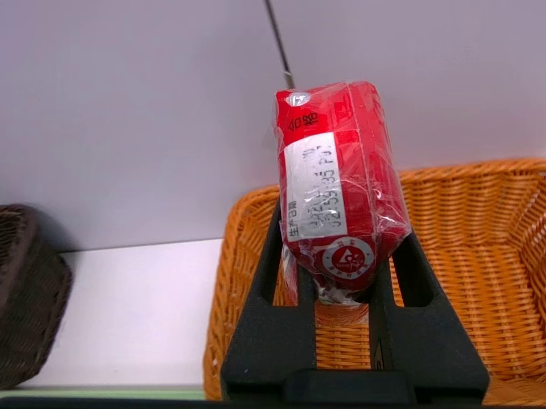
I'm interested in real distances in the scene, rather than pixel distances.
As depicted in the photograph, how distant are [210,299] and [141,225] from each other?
0.118 meters

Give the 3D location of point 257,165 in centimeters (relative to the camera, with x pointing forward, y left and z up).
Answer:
(33.3, 1.3, 3.5)

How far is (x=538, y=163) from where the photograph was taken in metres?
0.292

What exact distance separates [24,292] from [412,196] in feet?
1.261

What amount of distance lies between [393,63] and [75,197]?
0.333 meters

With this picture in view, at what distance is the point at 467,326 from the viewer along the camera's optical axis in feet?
0.994

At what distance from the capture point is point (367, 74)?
0.247 m

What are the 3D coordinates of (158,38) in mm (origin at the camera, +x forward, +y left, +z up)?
(237, 72, 104)

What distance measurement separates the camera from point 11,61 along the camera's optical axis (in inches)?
10.27

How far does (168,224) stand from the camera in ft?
1.408

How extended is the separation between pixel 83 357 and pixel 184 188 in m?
0.217

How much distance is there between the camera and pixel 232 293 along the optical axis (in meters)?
0.308

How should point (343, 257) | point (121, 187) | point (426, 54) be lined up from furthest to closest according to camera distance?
point (121, 187), point (426, 54), point (343, 257)

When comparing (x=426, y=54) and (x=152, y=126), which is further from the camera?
(x=152, y=126)

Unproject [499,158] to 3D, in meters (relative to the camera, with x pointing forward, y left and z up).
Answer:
(0.303, -0.196, 0.040)

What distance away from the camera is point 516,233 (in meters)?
0.323

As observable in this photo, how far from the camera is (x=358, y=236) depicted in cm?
7.9

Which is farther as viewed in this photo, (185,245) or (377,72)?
(185,245)

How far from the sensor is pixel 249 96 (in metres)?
0.270

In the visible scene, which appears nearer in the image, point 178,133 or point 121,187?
point 178,133

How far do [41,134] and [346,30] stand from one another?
26.0cm

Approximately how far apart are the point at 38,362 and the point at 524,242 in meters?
0.500

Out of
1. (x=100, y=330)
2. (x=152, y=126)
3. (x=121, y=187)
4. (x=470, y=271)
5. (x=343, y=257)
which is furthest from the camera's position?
(x=100, y=330)
